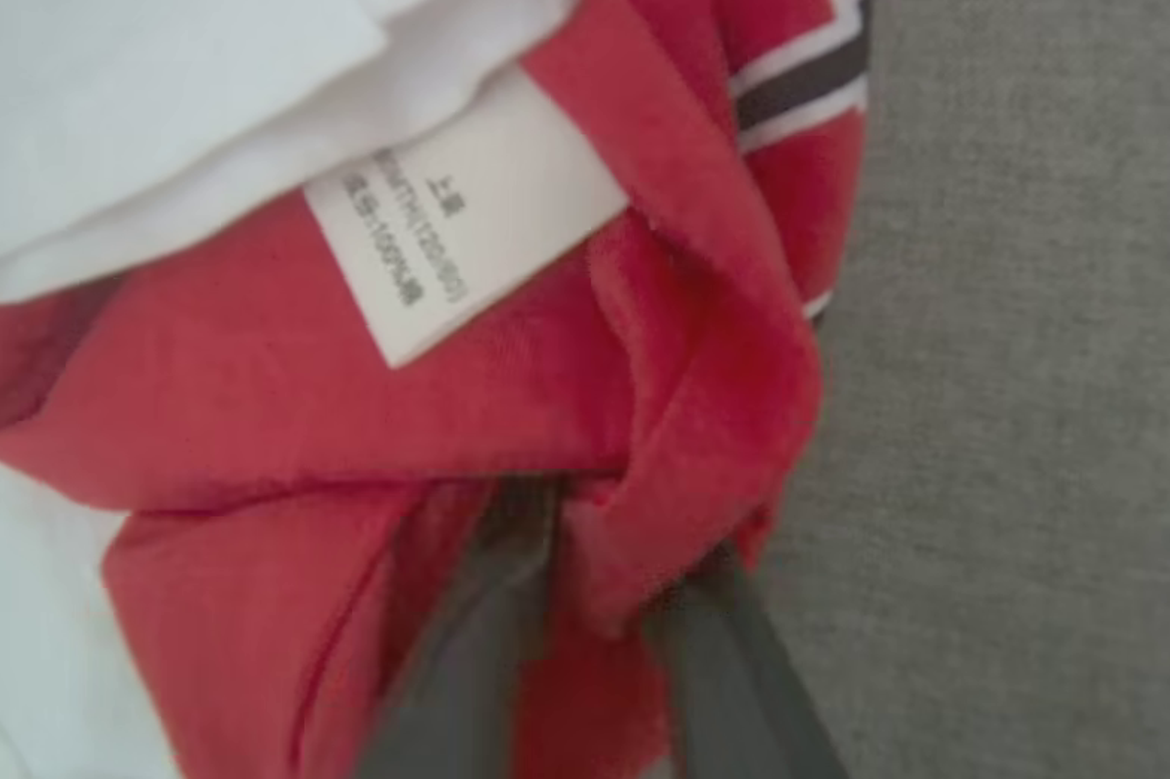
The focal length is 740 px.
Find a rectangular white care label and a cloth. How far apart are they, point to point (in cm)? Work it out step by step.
Rectangular white care label: at (448, 215), depth: about 8.0 cm
Cloth: at (182, 387), depth: about 9.0 cm
Offset in the image plane: about 4.0 cm
Depth offset = 9.0 - 8.0 = 1.0 cm
Straight-line distance = sqrt(offset in the image plane^2 + depth offset^2) = sqrt(4.0^2 + 1.0^2) = 4.1 cm
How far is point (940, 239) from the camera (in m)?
0.093
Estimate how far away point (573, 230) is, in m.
0.075
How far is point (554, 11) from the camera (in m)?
0.068
